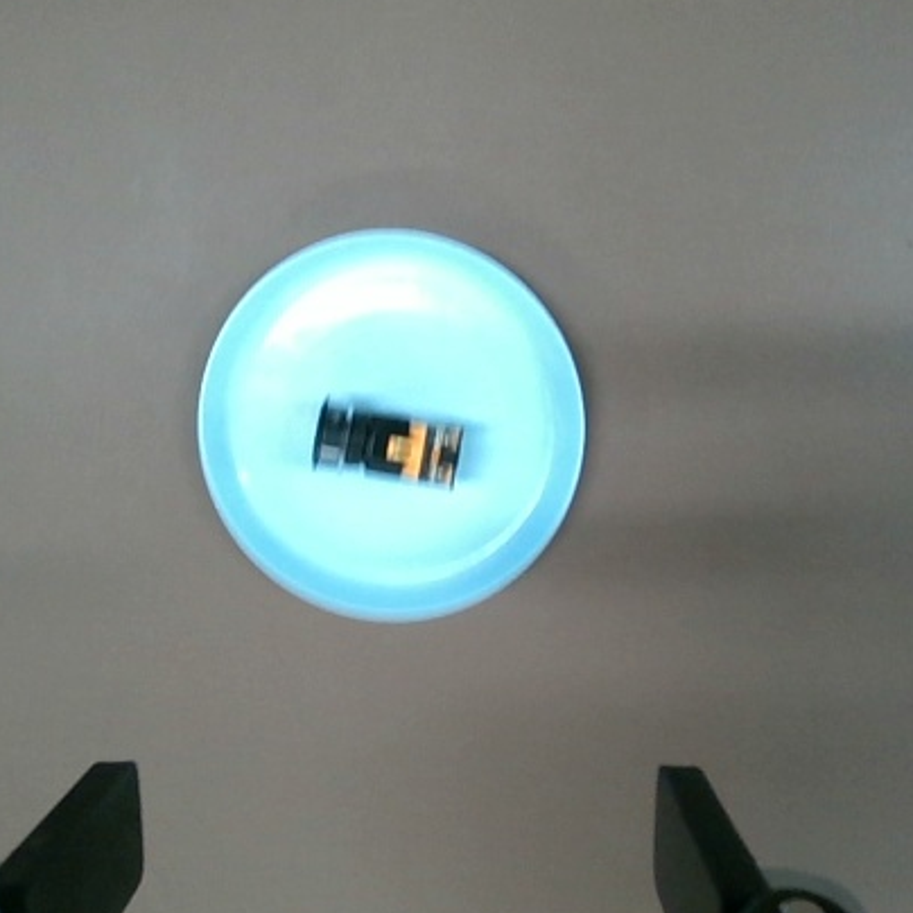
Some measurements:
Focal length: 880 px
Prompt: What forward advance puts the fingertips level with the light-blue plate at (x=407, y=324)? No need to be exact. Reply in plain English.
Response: The light-blue plate: 27 centimetres.

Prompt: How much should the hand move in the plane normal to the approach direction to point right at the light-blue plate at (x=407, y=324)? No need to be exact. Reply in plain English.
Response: It's 1 centimetre to the left and 11 centimetres up in the gripper's frame.

